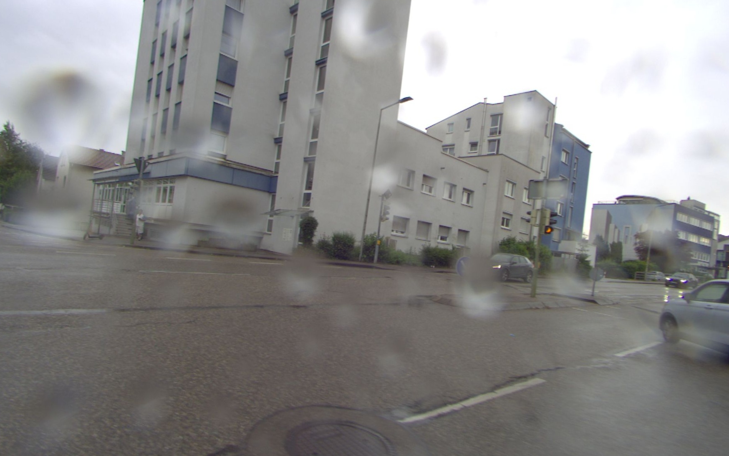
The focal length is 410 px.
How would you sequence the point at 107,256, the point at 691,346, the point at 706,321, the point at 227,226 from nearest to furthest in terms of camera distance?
the point at 706,321, the point at 691,346, the point at 107,256, the point at 227,226

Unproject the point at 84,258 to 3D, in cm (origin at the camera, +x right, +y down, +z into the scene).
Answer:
(-763, 80, 1120)

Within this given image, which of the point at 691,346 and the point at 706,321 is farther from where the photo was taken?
the point at 691,346

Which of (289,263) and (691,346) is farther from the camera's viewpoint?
(289,263)

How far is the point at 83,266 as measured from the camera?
32.4 feet

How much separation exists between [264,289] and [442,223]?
2360 centimetres

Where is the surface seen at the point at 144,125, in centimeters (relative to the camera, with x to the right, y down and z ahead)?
(-1629, -725, 3065)

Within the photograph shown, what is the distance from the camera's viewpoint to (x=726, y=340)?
763 centimetres

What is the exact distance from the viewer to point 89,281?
806 centimetres

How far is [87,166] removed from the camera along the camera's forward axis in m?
51.0

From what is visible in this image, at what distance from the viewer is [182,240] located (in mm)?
23399

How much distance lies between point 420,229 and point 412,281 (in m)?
14.4

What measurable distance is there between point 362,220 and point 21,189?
6522 centimetres

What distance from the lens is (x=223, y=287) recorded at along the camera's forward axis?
30.4 feet

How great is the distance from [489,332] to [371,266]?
12.5 metres

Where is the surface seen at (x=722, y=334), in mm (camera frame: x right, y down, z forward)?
(6765, 1945, 7745)

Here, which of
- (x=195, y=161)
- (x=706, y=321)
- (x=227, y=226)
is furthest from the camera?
(x=195, y=161)

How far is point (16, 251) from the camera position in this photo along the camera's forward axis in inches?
440

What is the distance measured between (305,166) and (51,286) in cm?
1787

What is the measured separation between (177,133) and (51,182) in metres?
53.4

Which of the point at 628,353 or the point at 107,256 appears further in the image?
the point at 107,256

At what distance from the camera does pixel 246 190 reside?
25.7 meters

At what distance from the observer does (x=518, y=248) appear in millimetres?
32588
